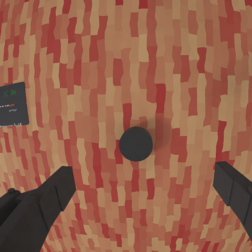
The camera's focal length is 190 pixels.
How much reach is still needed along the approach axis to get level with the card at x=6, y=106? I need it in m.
0.084 m

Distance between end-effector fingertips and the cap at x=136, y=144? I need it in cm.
6.8 cm

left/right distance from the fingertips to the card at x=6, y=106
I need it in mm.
180 mm left

